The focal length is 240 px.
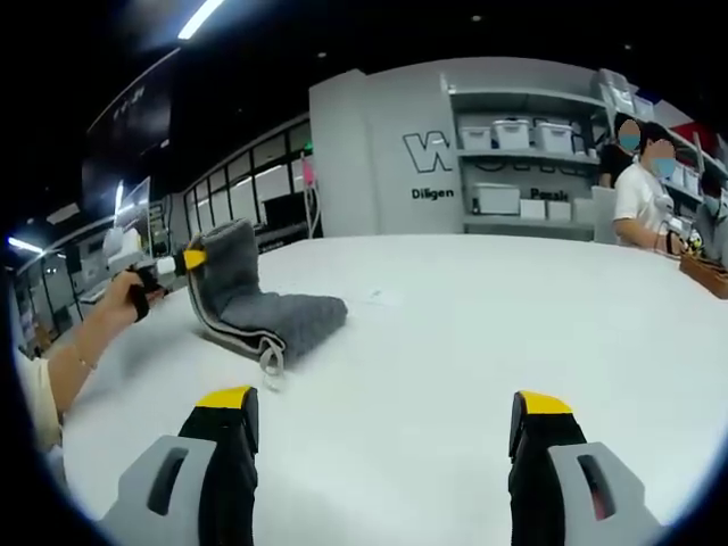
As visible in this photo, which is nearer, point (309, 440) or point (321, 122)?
point (309, 440)

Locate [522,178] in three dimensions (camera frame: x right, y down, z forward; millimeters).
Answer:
(1467, -1078, 1947)

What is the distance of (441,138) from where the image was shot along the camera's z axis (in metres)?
2.137

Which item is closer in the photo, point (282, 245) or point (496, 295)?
point (496, 295)

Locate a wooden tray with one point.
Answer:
(703, 267)

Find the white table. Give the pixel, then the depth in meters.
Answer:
(478, 319), 0.300 meters

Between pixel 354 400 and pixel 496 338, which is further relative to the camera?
pixel 496 338

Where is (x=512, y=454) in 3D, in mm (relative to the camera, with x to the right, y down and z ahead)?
(54, 69, 68)

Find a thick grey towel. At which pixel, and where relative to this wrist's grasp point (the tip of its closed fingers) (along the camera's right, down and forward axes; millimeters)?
[259,303], offset (-186, -27, 199)

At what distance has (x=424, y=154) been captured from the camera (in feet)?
7.485

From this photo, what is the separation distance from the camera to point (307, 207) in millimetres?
2679

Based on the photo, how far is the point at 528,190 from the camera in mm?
1971

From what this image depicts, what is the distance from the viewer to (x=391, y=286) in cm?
45.2

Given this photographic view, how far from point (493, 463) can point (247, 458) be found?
5.85 inches

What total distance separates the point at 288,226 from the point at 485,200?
214.1 cm

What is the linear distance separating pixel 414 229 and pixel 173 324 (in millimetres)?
2514

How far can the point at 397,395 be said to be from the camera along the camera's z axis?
19.7 centimetres

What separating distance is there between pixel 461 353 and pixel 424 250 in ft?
1.584

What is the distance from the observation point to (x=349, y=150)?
7.868 ft

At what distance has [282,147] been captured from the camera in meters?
3.397
